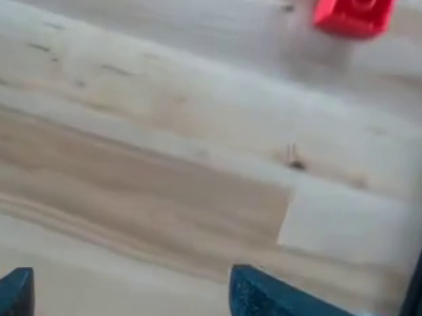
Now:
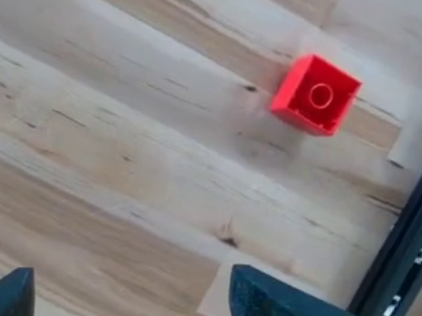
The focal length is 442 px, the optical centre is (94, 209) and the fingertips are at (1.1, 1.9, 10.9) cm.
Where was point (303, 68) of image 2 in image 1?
out of view
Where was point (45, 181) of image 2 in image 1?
[103, 135]
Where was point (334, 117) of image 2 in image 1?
[383, 13]
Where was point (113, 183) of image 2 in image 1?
[170, 126]
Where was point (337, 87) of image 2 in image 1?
out of view
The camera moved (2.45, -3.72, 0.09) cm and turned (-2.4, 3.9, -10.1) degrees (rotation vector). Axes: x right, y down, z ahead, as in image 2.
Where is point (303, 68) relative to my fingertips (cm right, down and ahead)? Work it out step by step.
Match in image 1: out of view, so can't triangulate
Estimated depth ≈ 23.7 cm
Right of the camera = (x − centre x) × depth / focal length = (303 − 94) × 23.7 / 442 = 11.2 cm
Down from the camera = (y − centre y) × depth / focal length = (68 − 209) × 23.7 / 442 = -7.6 cm
From the fingertips = (right, down, depth) − fingertips = (11.2, -7.6, 23.7) − (1.1, 1.9, 10.9) = (10.1, -9.5, 12.8) cm
Between the fingers? no
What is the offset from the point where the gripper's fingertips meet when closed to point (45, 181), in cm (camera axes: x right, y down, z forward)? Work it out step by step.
Match in image 1: (103, 135)
Lens distortion: small
With the camera's turn undone = (103, 135) rotated by (2.4, -3.9, 10.1) degrees = (88, 116)
Parallax in y = 116 − 181 = -65 px
Pixels from centre = 116 − 209 = -93 px
Depth = (focal length × move down − pixels from centre × move ahead) / parallax = (442 × (-3.72) − (-93) × 0.09) / (-65) = (-1644.24 − (-8.37)) / (-65) = -1635.87 / (-65) = 25.2 cm
Right of the camera = (x − centre x) × depth / focal length = (45 − 94) × 25.2 / 442 = -2.8 cm
Down from the camera = (y − centre y) × depth / focal length = (181 − 209) × 25.2 / 442 = -1.6 cm
From the fingertips = (right, down, depth) − fingertips = (-2.8, -1.6, 25.2) − (1.1, 1.9, 10.9) = (-3.9, -3.5, 14.3) cm
Between the fingers? no
